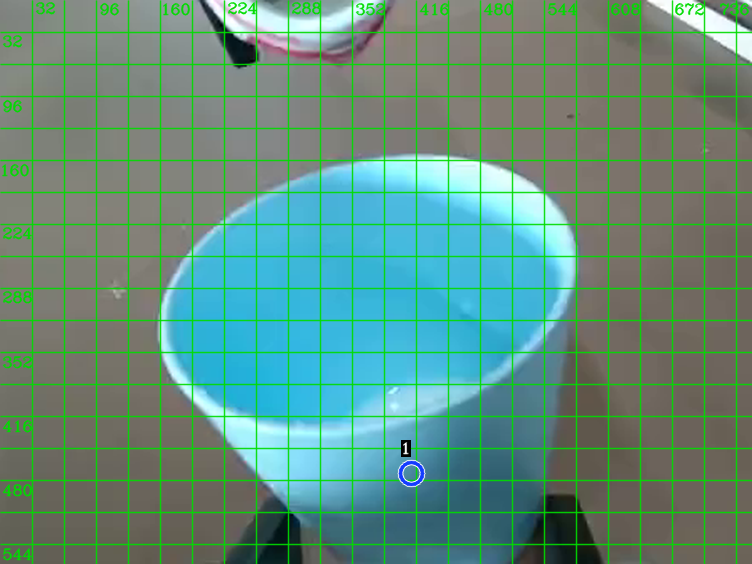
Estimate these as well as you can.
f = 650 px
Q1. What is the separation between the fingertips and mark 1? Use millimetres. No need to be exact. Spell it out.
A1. fifty-nine millimetres

